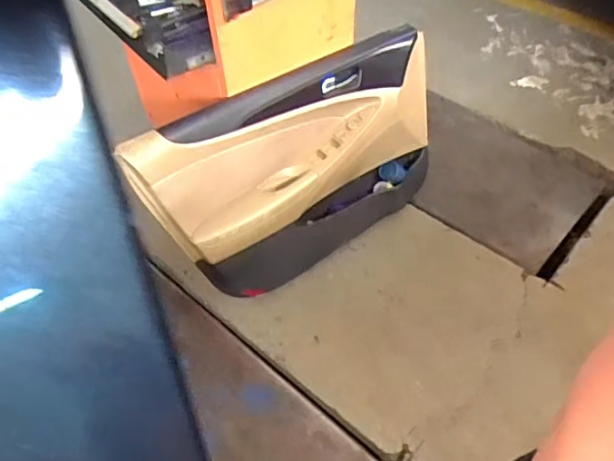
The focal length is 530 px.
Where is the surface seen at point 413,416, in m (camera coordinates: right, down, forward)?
(0.324, 0.569, 1.620)

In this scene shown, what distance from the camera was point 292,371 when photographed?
1.719 metres

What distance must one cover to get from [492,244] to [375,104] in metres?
0.825

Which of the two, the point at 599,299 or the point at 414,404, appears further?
the point at 599,299

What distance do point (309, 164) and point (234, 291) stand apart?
0.515 meters

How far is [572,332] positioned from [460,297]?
381mm

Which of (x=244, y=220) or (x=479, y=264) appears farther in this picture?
(x=479, y=264)

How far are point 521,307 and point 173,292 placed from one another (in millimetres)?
1221

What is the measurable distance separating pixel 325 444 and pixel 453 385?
442 millimetres

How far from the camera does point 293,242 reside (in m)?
1.840

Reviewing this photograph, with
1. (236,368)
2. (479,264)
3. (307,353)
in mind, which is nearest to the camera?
(236,368)

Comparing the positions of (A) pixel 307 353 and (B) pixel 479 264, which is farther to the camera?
(B) pixel 479 264

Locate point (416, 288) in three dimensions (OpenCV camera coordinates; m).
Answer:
(0.396, 0.208, 1.913)

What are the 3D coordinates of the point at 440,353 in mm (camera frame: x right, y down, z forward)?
(442, 407, 1758)

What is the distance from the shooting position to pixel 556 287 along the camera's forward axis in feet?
6.290

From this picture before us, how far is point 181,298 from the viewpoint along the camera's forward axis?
1823 millimetres

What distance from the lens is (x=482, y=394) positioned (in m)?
1.641

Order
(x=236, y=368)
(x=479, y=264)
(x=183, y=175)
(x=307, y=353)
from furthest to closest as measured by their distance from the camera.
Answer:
(x=479, y=264)
(x=307, y=353)
(x=236, y=368)
(x=183, y=175)

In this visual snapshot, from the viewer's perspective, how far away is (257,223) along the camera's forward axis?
169.5 centimetres

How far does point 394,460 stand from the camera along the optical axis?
1.542 metres

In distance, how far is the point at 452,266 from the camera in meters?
2.000

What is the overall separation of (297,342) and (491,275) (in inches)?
30.57

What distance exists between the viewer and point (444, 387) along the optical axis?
5.477 feet
